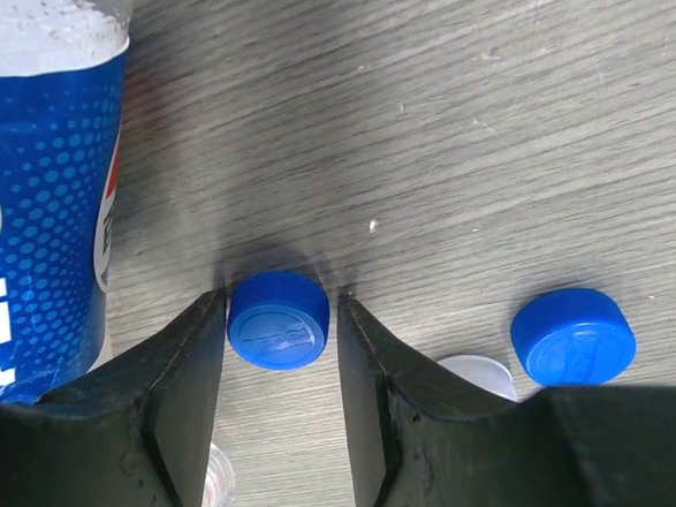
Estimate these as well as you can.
depth to the blue cap seen at (279, 322) ... 139 mm
depth reading for point (587, 345) ... 142 mm
farther target (point (218, 433), point (191, 29)) ... Point (218, 433)
point (107, 86) depth (from camera) ... 82 mm
point (396, 274) → the blue cap seen at (279, 322) length ... 36 mm
front-most of point (120, 303), point (648, 47) ... Point (648, 47)
